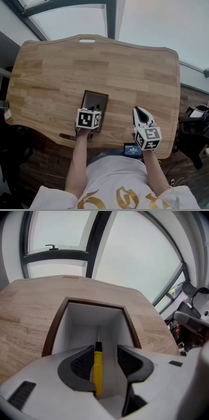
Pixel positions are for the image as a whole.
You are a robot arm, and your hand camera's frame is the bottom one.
If I'm looking through this camera, how far away is the box at 54,329?
Answer: 6.4 cm.
Checking: how far is the screwdriver at 97,363 from my camera right now?
Answer: 10.8 cm.
does point 101,268 sit further than 150 cm away from the lens
Answer: No.
Distance between the box at 54,329 and point 127,332 please
Answer: 11.3 cm.
Distance of the screwdriver at 97,363 relative to point 149,287?
Answer: 143.8 cm.
the depth at point 54,292?
Answer: 23.9 cm.
Where along the depth axis is point 149,287, counting from the camera?
Answer: 99.6 cm.
